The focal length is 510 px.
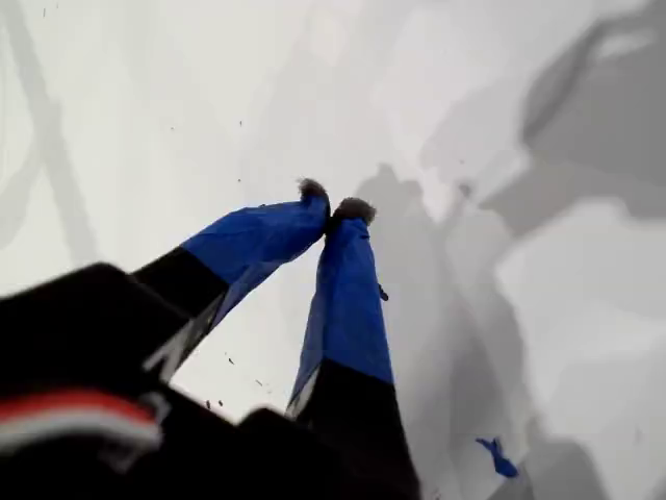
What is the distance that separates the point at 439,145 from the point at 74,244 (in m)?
0.242

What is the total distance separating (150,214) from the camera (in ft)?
0.913

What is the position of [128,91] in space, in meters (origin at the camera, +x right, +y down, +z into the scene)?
(-0.109, -0.086, 0.278)

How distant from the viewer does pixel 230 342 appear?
0.828 feet

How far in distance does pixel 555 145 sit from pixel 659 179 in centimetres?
3.0

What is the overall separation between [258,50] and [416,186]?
10.1 centimetres

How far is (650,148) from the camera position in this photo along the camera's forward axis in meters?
0.146

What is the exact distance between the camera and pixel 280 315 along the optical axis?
0.766ft

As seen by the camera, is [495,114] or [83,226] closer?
[495,114]

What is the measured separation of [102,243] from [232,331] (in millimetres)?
110

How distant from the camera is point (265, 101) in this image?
0.230 m

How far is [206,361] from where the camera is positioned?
0.864ft

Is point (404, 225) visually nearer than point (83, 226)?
Yes

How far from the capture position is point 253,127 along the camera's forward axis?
23.4 centimetres

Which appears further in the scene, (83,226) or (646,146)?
(83,226)

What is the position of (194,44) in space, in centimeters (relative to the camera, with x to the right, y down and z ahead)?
(-6.6, -10.0, 24.9)

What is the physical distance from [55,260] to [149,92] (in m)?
0.135

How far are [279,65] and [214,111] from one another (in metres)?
0.042

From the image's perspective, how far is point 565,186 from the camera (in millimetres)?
159

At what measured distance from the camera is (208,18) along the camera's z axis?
0.243 m

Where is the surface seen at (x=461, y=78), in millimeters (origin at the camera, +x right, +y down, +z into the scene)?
(45, -58, 174)
